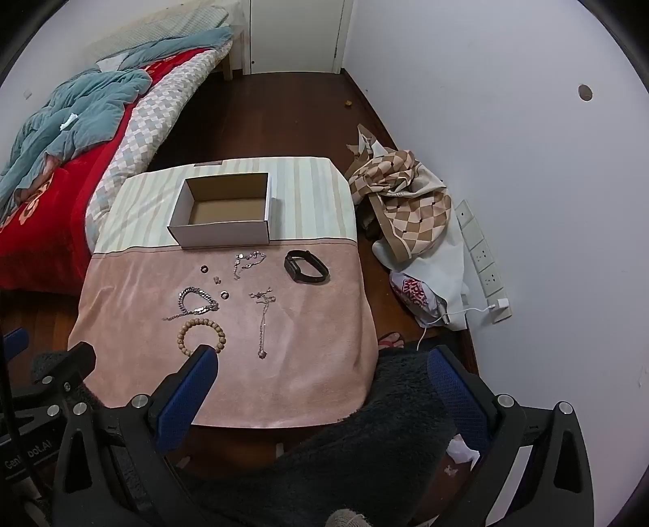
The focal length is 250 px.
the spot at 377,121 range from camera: 138.4 cm
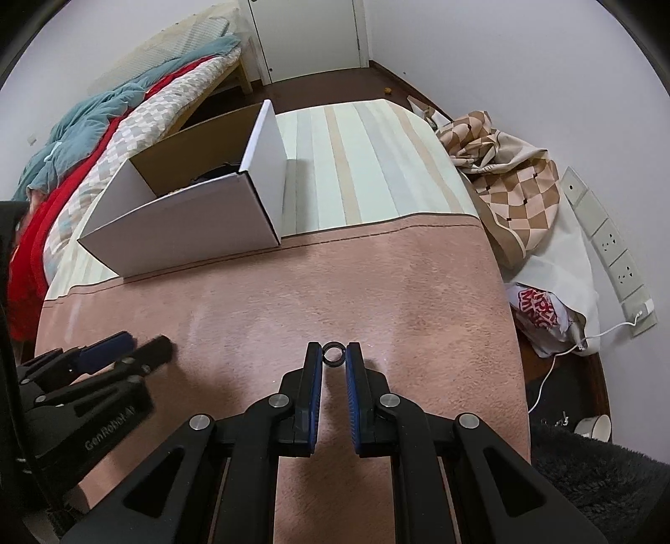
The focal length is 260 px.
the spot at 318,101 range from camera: 130.4 cm
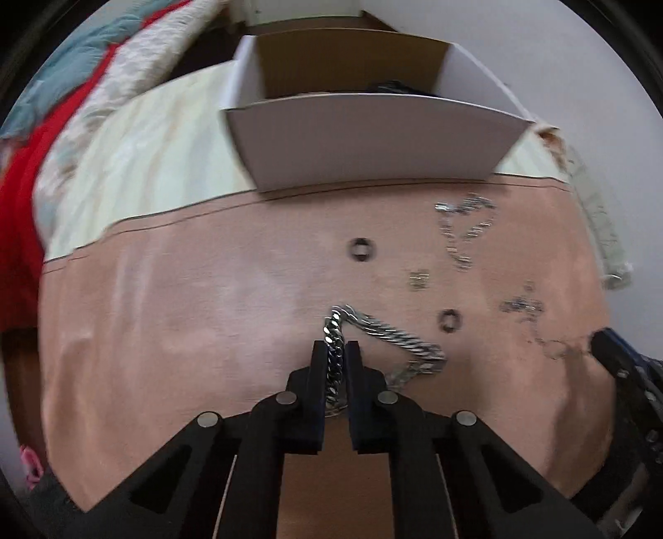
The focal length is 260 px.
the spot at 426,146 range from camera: 12.9 cm
